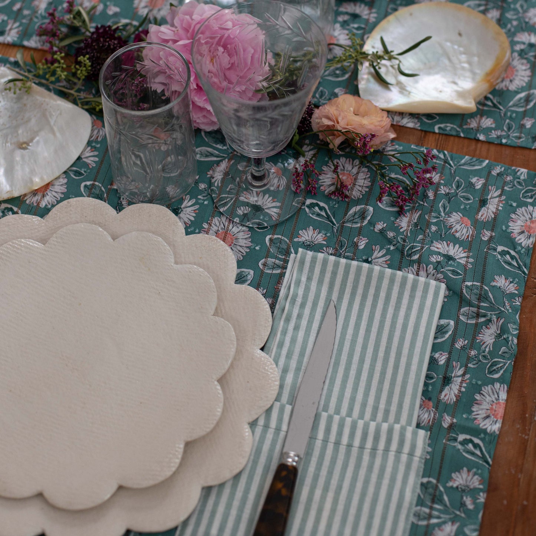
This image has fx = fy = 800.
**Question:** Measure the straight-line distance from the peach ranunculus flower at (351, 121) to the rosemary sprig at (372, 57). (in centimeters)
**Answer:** 9

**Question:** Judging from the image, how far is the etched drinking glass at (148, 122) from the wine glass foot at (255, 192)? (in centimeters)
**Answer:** 10

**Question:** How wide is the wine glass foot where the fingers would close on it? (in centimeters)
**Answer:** 7

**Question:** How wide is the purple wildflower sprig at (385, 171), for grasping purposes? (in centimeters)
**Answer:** 5

